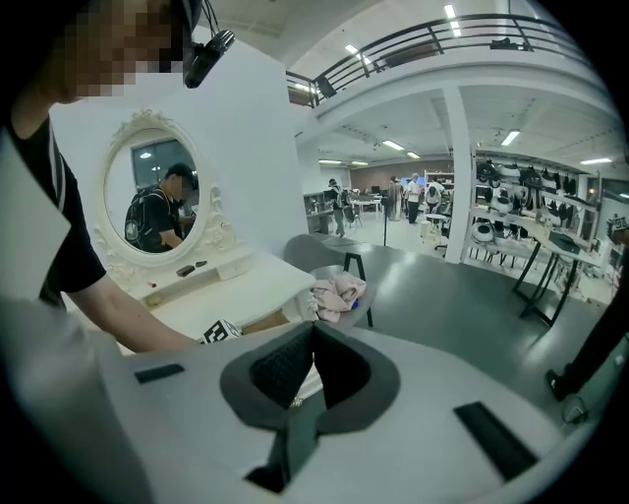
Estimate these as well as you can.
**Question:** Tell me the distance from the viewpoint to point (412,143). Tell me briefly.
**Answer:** 12.0 ft from the camera.

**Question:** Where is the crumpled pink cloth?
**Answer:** It is on the chair next to the white vanity table.

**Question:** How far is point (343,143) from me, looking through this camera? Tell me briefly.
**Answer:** Somewhere near 13.2 ft.

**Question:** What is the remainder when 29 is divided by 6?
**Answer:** The remainder is 5, because 6 times 4 is 24 and 29 minus 24 is 5.

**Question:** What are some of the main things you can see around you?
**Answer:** Vanity table, oval mirror, chair, people, shelves, railing

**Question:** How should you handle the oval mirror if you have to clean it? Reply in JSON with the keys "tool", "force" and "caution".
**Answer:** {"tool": "soft dry cloth", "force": "light", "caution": "avoid knocking the glass or the ornate frame"}

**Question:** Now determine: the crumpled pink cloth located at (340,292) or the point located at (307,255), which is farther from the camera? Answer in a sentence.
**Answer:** I think the point located at (307,255).

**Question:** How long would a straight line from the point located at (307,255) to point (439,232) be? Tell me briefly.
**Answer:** Roughly 13.0 ft.

